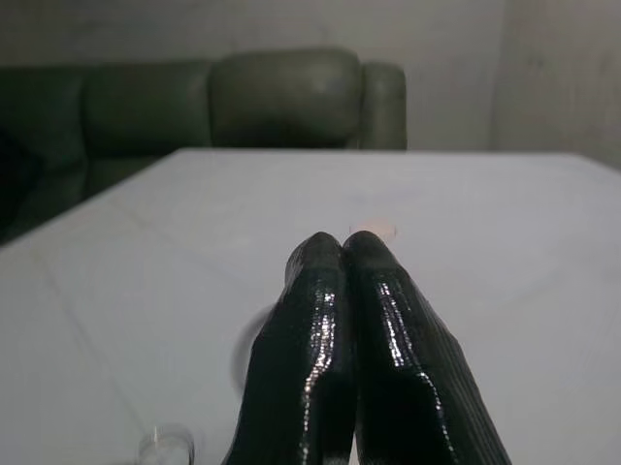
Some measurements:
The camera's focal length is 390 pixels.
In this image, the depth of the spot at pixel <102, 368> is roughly 0.23 m.
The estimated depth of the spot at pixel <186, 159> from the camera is 0.88 m.
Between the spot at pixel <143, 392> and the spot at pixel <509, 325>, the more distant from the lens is the spot at pixel <509, 325>.
